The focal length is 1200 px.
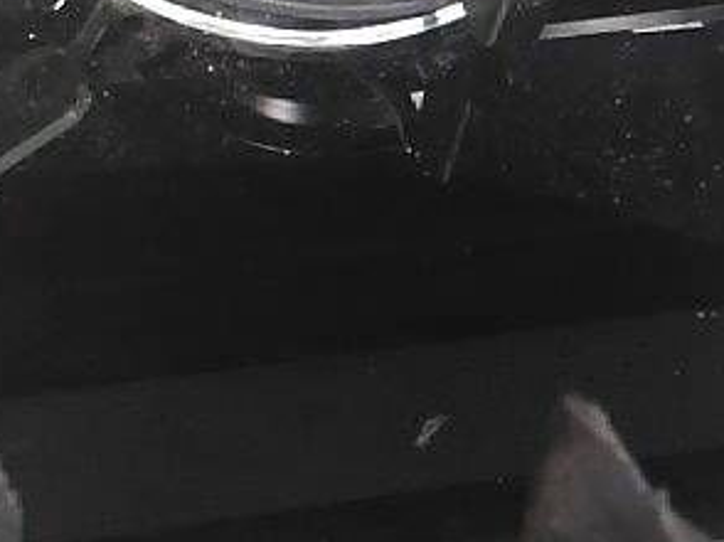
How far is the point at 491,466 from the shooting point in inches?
11.06

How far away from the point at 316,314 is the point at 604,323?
7.1 centimetres

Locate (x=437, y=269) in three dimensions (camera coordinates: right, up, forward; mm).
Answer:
(19, 0, 301)

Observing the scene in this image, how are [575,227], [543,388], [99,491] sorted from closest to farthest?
[99,491]
[543,388]
[575,227]

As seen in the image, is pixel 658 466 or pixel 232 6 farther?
pixel 232 6

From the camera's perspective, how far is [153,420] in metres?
0.277

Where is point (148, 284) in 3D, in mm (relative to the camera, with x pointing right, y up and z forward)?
(-52, -3, 292)

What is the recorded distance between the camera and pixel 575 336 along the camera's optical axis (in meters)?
0.298

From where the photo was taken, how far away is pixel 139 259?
294 millimetres

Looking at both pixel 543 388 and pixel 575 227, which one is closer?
pixel 543 388

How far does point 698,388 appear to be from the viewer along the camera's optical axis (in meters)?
0.295

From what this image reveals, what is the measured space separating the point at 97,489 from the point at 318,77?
124 mm

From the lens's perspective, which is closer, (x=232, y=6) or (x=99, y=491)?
(x=99, y=491)

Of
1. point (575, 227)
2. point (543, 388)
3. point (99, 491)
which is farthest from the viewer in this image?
point (575, 227)

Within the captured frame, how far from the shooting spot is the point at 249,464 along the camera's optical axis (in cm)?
27.5

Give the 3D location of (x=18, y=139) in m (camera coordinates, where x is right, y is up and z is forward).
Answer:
(-0.088, 0.034, 0.306)

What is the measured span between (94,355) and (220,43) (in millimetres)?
93

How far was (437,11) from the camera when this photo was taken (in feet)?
1.059

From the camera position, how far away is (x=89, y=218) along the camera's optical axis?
298mm

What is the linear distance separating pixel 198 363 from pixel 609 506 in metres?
0.190

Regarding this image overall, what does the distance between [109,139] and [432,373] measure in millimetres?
102

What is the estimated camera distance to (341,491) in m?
0.275

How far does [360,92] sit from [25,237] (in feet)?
0.314
